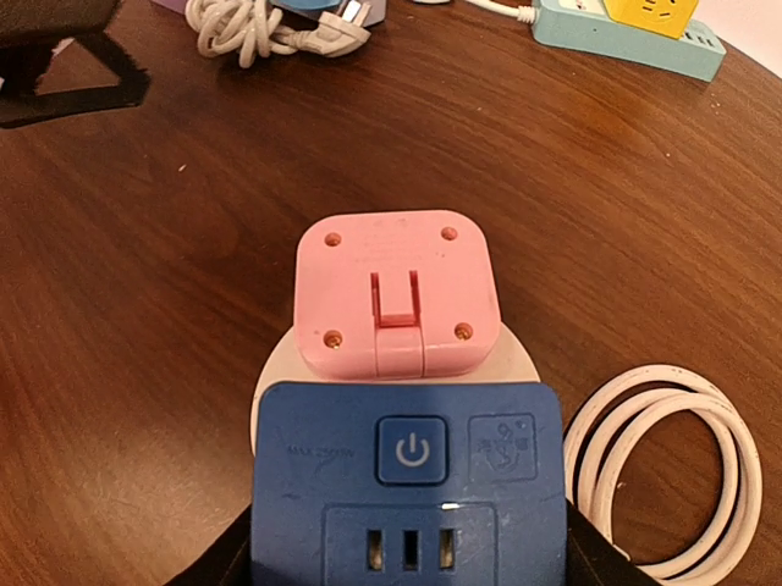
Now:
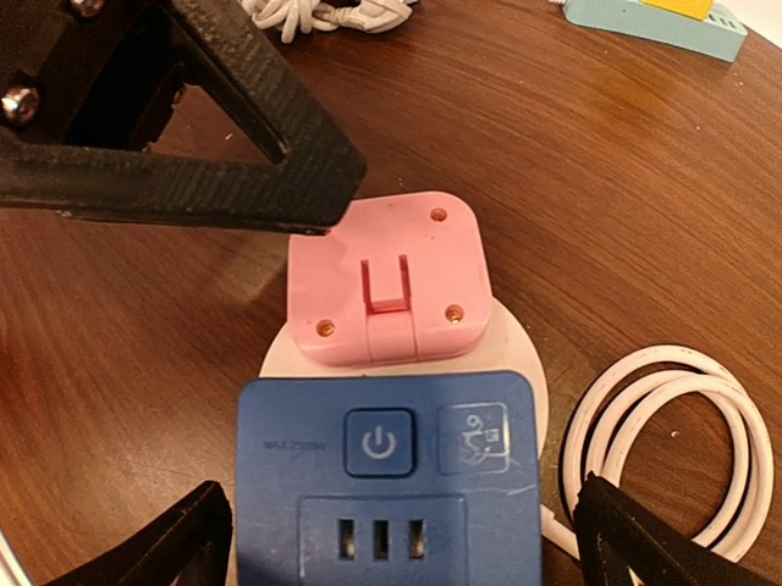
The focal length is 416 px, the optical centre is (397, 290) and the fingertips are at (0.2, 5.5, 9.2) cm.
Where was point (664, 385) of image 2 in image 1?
[656, 403]
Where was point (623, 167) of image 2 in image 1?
[582, 201]
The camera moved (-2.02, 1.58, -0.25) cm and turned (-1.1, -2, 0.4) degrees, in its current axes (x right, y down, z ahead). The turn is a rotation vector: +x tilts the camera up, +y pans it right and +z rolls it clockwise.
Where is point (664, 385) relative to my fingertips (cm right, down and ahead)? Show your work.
Same point in image 1: (656, 403)
Lens distortion: too large to triangulate
Depth by eye ≈ 14.4 cm
Right of the camera ≈ 11.0 cm
Down from the camera ≈ 3.9 cm
From the fingertips = (right, down, depth) - fingertips = (11.0, 3.9, 14.4) - (0.2, 5.5, 9.2) = (10.8, -1.6, 5.2) cm
Would the fingertips close on that exact spot? no
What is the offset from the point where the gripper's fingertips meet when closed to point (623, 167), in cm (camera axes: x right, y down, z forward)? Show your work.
Same point in image 1: (582, 201)
Lens distortion: too large to triangulate
Depth by eye ≈ 19.5 cm
Right of the camera ≈ 12.3 cm
Down from the camera ≈ -6.6 cm
From the fingertips = (right, down, depth) - fingertips = (12.3, -6.6, 19.5) - (0.2, 5.5, 9.2) = (12.1, -12.1, 10.3) cm
Would the fingertips close on that exact spot? no
